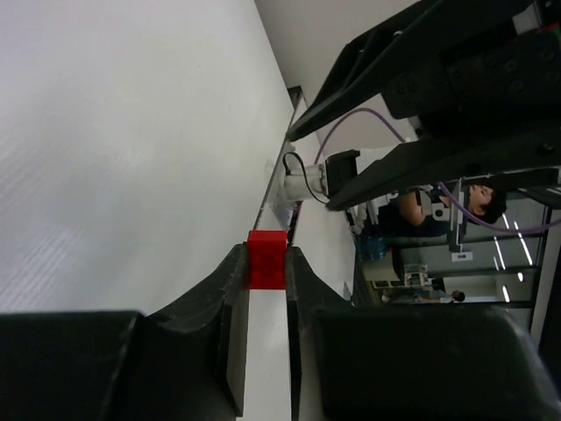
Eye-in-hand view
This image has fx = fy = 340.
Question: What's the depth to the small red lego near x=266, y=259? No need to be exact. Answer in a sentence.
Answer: From where the picture was taken, the small red lego near x=266, y=259 is about 14 cm away.

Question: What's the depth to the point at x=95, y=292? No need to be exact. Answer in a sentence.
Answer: From where the picture was taken, the point at x=95, y=292 is about 28 cm away.

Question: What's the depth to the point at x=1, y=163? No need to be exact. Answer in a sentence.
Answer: From where the picture was taken, the point at x=1, y=163 is about 23 cm away.

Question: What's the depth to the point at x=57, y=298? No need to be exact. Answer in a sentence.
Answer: From where the picture was taken, the point at x=57, y=298 is about 25 cm away.

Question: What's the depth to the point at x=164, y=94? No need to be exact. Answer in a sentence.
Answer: From where the picture was taken, the point at x=164, y=94 is about 39 cm away.

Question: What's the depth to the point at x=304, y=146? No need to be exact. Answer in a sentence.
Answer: From where the picture was taken, the point at x=304, y=146 is about 84 cm away.

